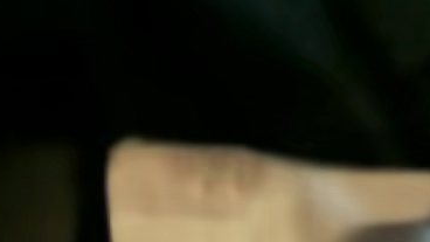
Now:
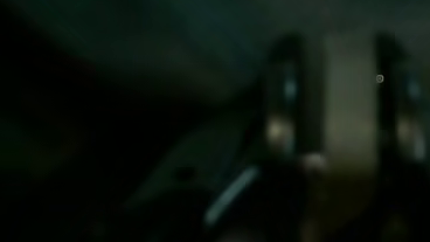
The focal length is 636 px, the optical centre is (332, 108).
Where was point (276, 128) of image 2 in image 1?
on the gripper
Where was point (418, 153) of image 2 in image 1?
on the gripper
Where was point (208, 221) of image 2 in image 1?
on the gripper
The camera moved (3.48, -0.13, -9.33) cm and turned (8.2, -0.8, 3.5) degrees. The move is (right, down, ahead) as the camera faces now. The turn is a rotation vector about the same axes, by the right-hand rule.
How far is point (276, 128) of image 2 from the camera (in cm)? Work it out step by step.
Match in image 1: it moves with the camera, so can't triangulate
Estimated depth ≈ 9.9 cm
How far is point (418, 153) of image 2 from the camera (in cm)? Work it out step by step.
Match in image 1: it moves with the camera, so can't triangulate
Estimated depth ≈ 9.0 cm
